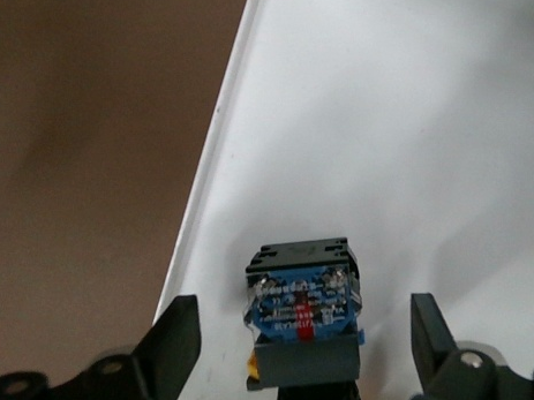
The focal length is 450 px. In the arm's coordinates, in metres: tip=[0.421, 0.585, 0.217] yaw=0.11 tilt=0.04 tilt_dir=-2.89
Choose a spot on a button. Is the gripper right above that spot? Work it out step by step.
Button: pixel (302, 303)
Going straight down, the gripper lands at: (304, 308)
Error right in the picture ~ 0.003 m
Error up in the picture ~ 0.014 m
Picture right, in the arm's axes = (cos(yaw), sin(yaw)) = (cos(0.11), sin(0.11)) = (0.994, 0.110)
Picture up, in the arm's axes = (-sin(yaw), cos(yaw)) = (-0.110, 0.994)
Move = error right * picture right + error up * picture up = 0.003 * (0.994, 0.110) + 0.014 * (-0.110, 0.994) = (0.001, 0.014) m
Goal = tip + move = (0.421, 0.585) + (0.001, 0.014) = (0.422, 0.599) m
Length of the move = sqrt(0.001**2 + 0.014**2) = 0.014 m
Lined up (within 0.02 m)? 0.014 < 0.02, so yes
